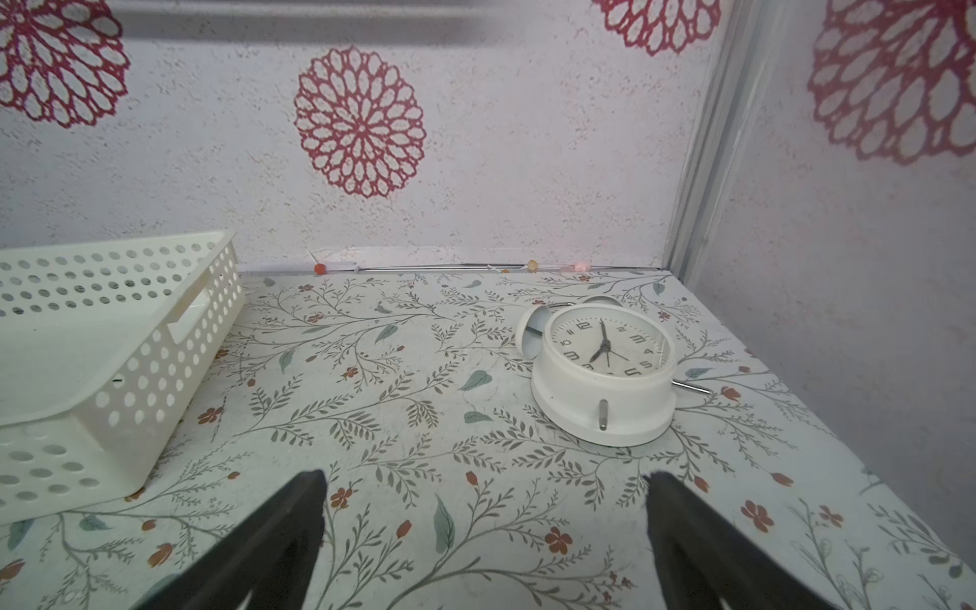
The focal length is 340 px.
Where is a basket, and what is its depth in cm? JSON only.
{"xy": [117, 314], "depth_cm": 38.0}
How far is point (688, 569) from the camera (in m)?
0.083
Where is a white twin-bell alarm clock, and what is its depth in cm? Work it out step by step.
Pixel: (605, 357)
Endpoints: (588, 298), (609, 445)
Apparent size = sqrt((609 - 588)^2 + (445 - 298)^2) = 148 px
Physical size ≈ 12.1 cm
Distance from the camera = focal length * physical size / apparent size = 340 * 12.1 / 148 = 27.8 cm
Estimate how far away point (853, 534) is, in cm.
20.4
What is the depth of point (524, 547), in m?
0.199
